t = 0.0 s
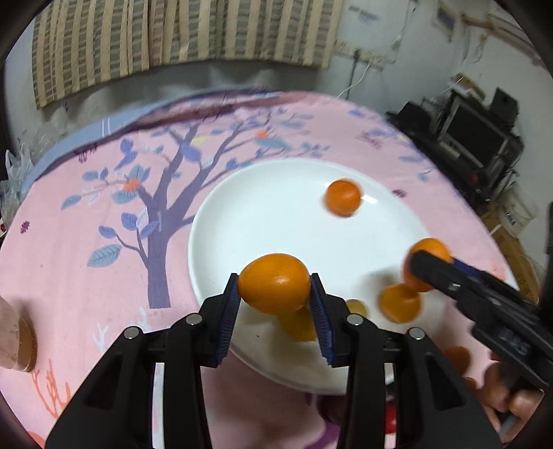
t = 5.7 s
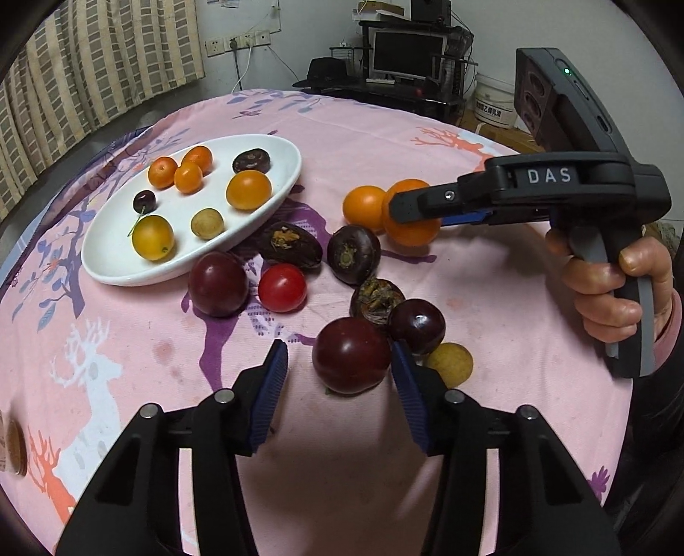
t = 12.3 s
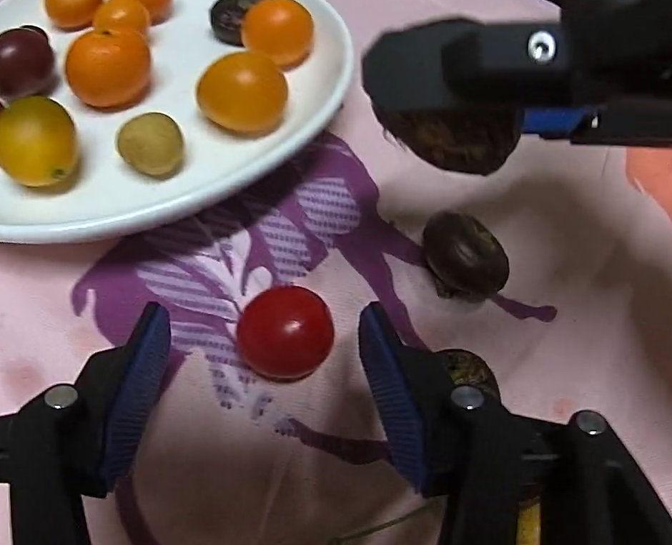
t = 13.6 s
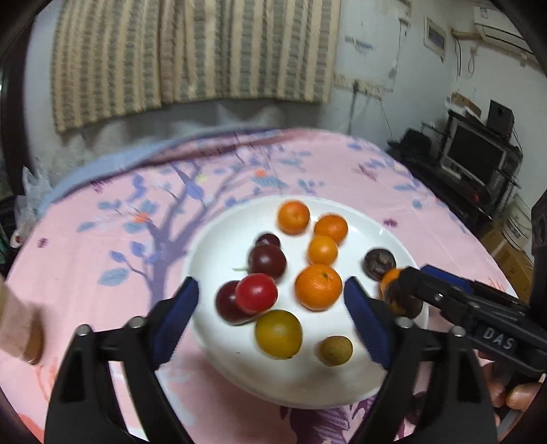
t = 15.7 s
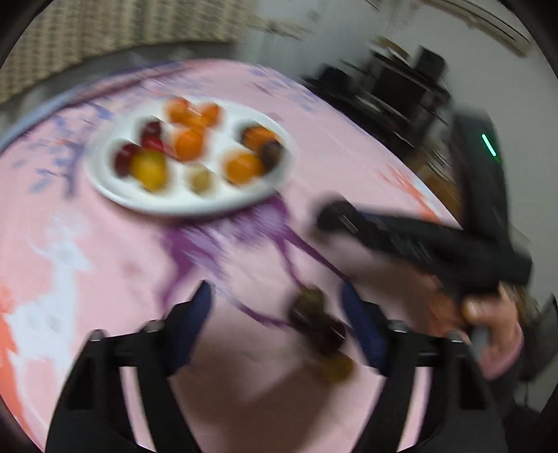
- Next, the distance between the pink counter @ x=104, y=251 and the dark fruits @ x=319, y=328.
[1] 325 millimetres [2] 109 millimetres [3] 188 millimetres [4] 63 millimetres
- 3
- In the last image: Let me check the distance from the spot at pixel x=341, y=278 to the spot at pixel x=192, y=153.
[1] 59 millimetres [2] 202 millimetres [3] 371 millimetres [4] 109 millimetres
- 2
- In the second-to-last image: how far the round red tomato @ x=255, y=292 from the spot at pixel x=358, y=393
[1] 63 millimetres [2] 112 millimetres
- 2
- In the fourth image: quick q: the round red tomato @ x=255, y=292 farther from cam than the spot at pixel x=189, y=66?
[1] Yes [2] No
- 2
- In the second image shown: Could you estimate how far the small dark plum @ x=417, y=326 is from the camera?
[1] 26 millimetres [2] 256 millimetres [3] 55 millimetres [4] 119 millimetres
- 4
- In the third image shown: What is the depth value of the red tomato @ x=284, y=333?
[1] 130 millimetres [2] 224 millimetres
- 1
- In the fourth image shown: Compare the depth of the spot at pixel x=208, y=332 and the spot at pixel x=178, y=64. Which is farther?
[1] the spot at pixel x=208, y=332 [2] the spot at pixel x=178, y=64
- 2
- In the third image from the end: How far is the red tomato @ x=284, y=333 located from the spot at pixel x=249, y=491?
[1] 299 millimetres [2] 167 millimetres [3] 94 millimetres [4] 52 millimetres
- 4
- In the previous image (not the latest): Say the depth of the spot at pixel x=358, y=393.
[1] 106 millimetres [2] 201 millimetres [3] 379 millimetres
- 1
